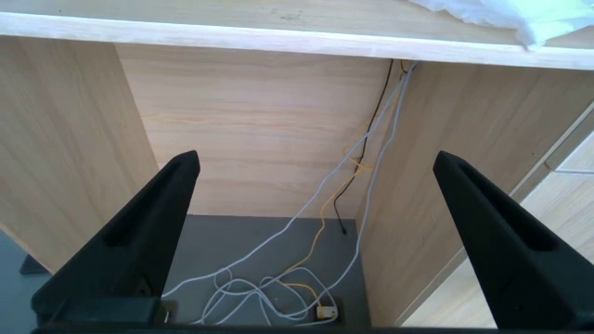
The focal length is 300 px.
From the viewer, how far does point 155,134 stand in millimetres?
956

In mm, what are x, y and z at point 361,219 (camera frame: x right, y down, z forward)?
(239, 165, 1177)

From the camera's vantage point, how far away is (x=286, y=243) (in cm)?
118.6

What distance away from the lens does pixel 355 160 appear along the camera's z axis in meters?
1.027

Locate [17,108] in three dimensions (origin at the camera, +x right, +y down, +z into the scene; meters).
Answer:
(-0.450, -0.109, 0.503)

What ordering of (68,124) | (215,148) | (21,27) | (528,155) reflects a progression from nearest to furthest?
(21,27)
(528,155)
(68,124)
(215,148)

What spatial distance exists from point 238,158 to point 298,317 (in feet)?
1.834

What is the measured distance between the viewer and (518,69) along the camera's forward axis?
1.462 ft

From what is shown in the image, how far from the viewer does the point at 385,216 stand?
0.934m

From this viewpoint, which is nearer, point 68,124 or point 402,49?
point 402,49

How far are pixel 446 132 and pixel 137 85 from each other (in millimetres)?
773

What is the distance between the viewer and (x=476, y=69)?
543 mm

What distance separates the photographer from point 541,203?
418 mm

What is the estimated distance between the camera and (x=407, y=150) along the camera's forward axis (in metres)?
0.797

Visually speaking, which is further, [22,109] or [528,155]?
[22,109]

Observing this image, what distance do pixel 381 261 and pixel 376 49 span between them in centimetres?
82.2

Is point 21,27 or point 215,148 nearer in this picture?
point 21,27

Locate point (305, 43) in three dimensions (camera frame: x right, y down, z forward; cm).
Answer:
(0.6, -10.4, 24.6)

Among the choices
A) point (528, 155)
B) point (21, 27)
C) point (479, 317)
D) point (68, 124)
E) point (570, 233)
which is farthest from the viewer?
point (479, 317)

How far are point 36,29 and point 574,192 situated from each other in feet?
1.916

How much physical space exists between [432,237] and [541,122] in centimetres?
33.2

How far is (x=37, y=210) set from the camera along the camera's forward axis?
54.8 centimetres

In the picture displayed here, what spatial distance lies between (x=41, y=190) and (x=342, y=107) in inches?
27.85
